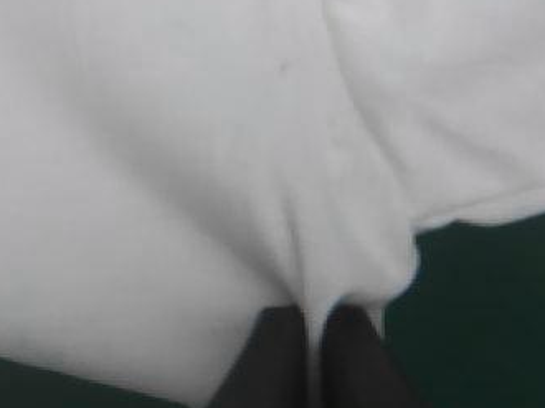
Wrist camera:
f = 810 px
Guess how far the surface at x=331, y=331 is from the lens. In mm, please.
I'd say 110 mm.

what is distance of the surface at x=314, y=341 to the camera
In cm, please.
Looks like 10.8 cm.

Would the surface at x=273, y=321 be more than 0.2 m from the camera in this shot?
No.

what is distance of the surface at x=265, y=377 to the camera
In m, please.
About 0.097 m.

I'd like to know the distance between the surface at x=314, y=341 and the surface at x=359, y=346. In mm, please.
Best guess: 7 mm.

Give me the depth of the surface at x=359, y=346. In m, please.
The depth is 0.105 m.

